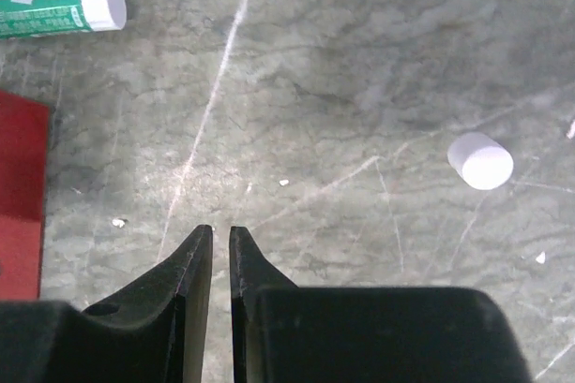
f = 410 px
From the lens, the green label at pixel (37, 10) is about 0.173 m away.
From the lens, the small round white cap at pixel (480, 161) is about 0.169 m away.
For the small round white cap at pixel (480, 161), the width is 0.027 m.
